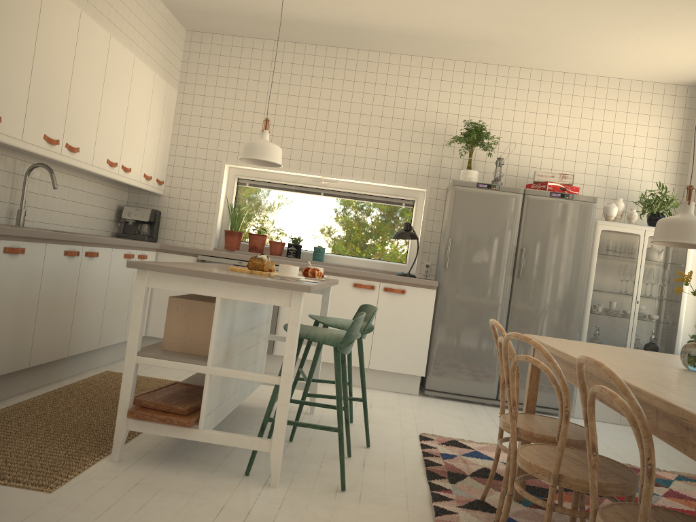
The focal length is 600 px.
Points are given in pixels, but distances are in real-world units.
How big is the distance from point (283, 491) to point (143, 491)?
0.56 metres

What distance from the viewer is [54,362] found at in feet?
12.1

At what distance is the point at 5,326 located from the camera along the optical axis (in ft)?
10.1

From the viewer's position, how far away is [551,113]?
5.30 meters

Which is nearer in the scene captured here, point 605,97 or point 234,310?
point 234,310

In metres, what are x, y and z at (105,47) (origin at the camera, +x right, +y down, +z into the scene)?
(-1.66, -1.43, 4.13)

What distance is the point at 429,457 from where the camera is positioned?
3196mm

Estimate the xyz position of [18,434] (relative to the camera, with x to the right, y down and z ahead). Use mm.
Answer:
(-1496, 809, 2738)

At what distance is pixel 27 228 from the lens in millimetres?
3210

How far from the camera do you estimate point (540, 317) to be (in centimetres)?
476

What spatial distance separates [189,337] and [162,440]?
62 centimetres

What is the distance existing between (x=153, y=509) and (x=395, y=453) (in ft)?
4.69

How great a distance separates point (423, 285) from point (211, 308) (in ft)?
7.95

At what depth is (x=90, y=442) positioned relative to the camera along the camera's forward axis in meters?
2.76

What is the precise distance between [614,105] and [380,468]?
3944 millimetres

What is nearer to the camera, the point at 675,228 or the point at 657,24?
the point at 675,228

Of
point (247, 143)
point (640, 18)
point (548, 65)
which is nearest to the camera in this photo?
point (247, 143)

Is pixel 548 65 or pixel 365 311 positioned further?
pixel 548 65

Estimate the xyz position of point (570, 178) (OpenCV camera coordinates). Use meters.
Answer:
(1.79, -0.63, 4.83)

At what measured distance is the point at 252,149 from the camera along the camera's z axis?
3.09 m

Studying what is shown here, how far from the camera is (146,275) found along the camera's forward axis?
2583mm

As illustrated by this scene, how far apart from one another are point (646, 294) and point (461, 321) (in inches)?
58.1

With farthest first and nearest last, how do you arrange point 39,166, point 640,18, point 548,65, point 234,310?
point 548,65 → point 640,18 → point 39,166 → point 234,310
